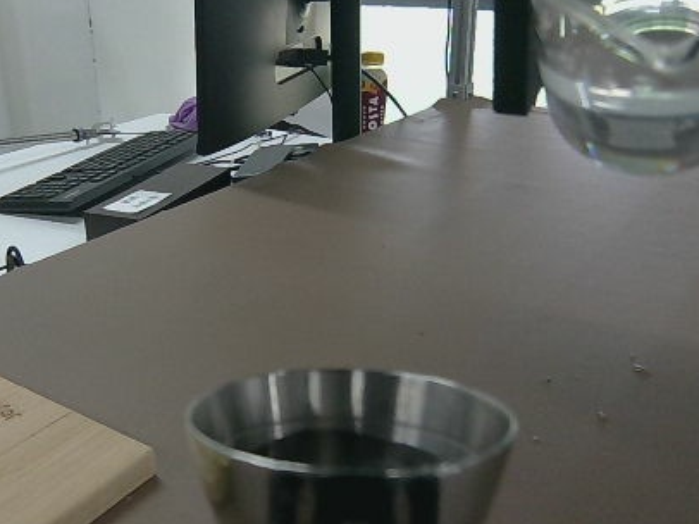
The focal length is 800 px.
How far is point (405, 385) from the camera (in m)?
0.129
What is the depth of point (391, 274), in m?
0.671
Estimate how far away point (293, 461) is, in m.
0.123
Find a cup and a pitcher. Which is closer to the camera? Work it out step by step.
Cup: pixel (350, 514), depth ≈ 9.7 cm
Pitcher: pixel (658, 2), depth ≈ 12.4 cm
Depths: 9.7 < 12.4
Closer: cup
